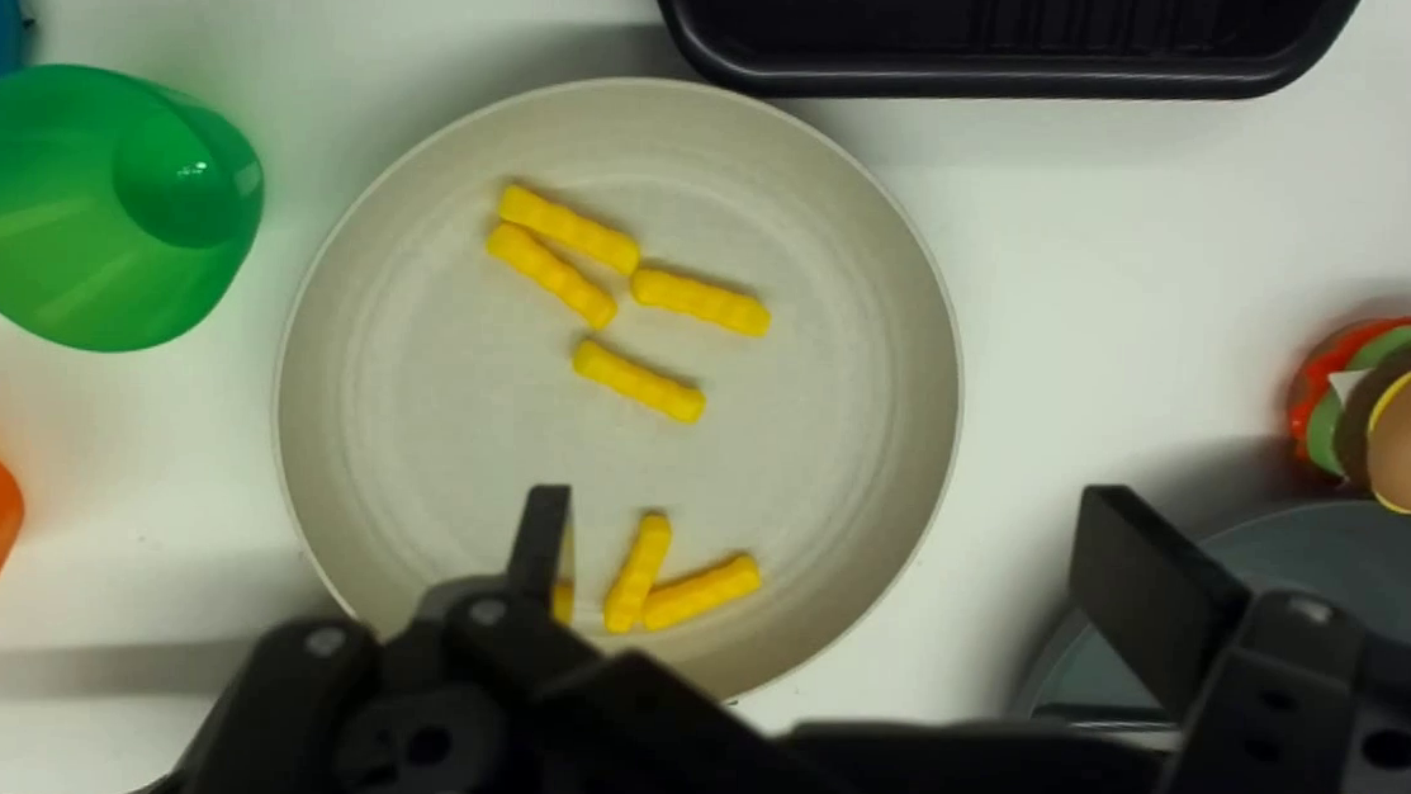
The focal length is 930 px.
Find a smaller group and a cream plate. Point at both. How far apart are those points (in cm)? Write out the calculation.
Smaller group: pixel (702, 590), depth ≈ 37.9 cm
Cream plate: pixel (370, 358), depth ≈ 34.2 cm
Offset across the image ≈ 15.5 cm
Depth offset = 37.9 - 34.2 = 3.7 cm
Distance = √(offset across the image² + depth offset²) = √(15.5² + 3.7²) = 15.9 cm
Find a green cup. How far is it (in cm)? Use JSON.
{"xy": [65, 230], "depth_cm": 27.6}
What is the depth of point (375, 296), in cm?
33.2
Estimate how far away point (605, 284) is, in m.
0.338
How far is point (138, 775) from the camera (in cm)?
40.6
